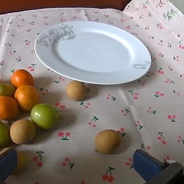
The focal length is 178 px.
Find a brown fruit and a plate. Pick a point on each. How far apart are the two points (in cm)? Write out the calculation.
Brown fruit: pixel (22, 131), depth ≈ 18.5 cm
Plate: pixel (139, 49), depth ≈ 30.7 cm
Offset in the image plane ≈ 22.6 cm
Depth offset = 30.7 − 18.5 = 12.2 cm
Straight-line distance = √(offset in the image plane² + depth offset²) = √(22.6² + 12.2²) = 25.7 cm
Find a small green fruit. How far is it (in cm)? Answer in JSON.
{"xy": [4, 90], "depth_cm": 21.5}
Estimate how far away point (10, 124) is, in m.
0.21
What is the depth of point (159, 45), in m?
0.34
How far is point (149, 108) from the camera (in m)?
0.24
